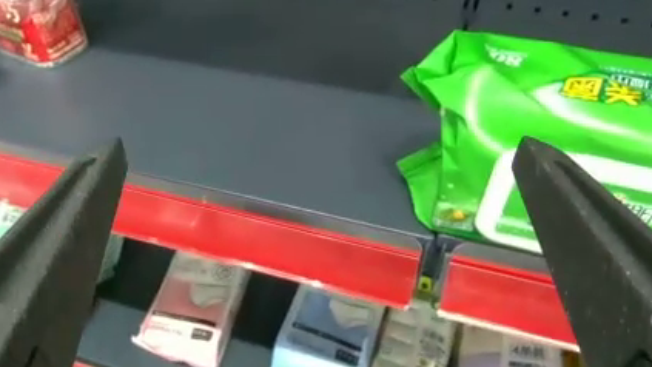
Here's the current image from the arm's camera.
Seen from the camera, the spot at pixel x=403, y=262 lies at a depth of 12.0 inches.
For the spot at pixel x=649, y=71 versus the spot at pixel x=161, y=142, closer to the camera is the spot at pixel x=649, y=71.
The 3D distance between the spot at pixel x=403, y=262 and the spot at pixel x=144, y=6 comes to 15.0 inches.
